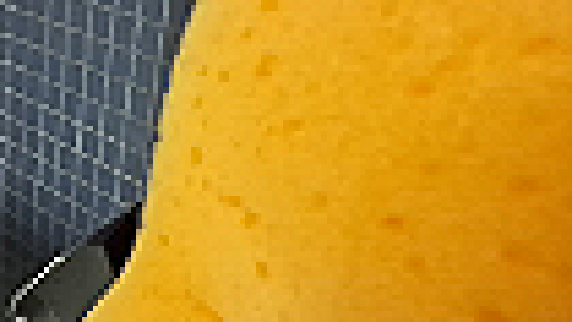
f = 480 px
[request] Say the depth of point (13, 111).
Options: 276.8in | 139.9in | 70.7in | 35.7in
[reply] 35.7in
[request] How far is it from point (62, 100) over to point (13, 111)?
Options: 6.0in | 12.9in
[reply] 6.0in
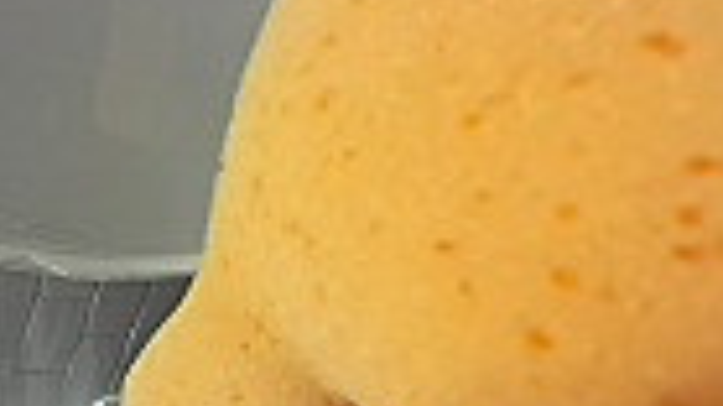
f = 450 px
[request] Say the depth of point (91, 387).
Options: 11.1in | 17.9in | 29.0in | 6.8in
[reply] 29.0in
[request] How far is it from point (39, 361) over to point (122, 314)?
Options: 8.6in | 5.3in
[reply] 5.3in
